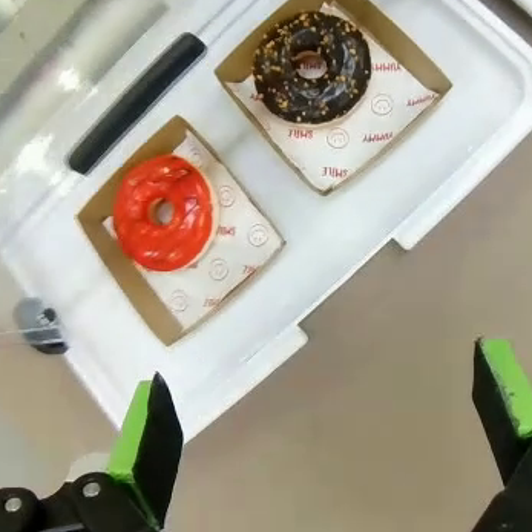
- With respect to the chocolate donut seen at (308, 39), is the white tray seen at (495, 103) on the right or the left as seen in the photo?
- right
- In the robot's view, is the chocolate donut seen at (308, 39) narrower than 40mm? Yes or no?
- no
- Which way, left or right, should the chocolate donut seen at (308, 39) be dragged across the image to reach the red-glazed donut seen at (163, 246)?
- left
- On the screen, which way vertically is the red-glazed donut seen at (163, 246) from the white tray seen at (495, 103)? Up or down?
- down
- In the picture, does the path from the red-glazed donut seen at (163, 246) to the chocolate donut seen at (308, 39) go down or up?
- up
